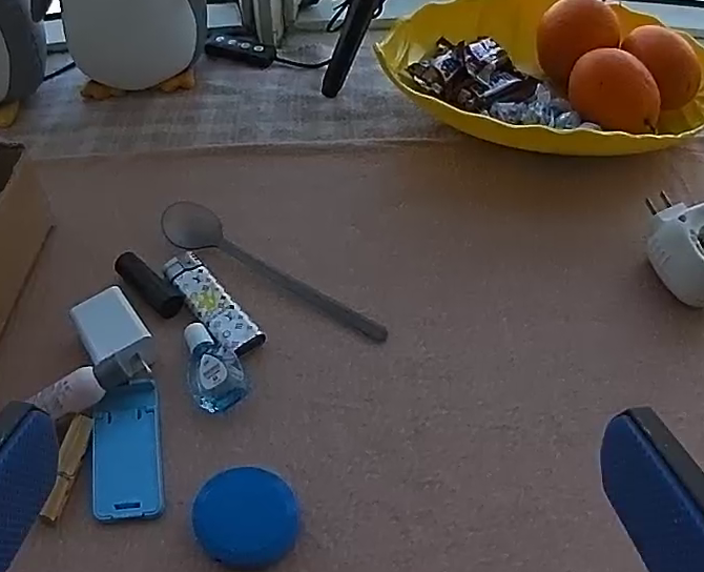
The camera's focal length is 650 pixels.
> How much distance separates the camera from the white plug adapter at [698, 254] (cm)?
Maybe 33.7 centimetres.
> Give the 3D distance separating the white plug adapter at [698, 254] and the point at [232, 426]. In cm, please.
About 27.5 centimetres apart.
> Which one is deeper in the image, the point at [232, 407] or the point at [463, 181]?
The point at [463, 181], it's more distant.
